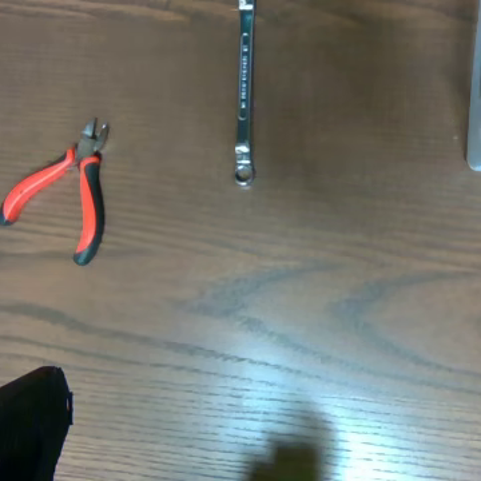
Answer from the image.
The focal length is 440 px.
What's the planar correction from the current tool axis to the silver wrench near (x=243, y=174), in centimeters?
left by 2.8 cm, then down by 2.6 cm
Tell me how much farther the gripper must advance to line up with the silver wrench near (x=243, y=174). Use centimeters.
about 24.5 cm
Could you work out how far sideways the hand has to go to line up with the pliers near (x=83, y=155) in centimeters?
left by 15.2 cm
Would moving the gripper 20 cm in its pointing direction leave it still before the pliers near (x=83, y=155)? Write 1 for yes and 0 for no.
1
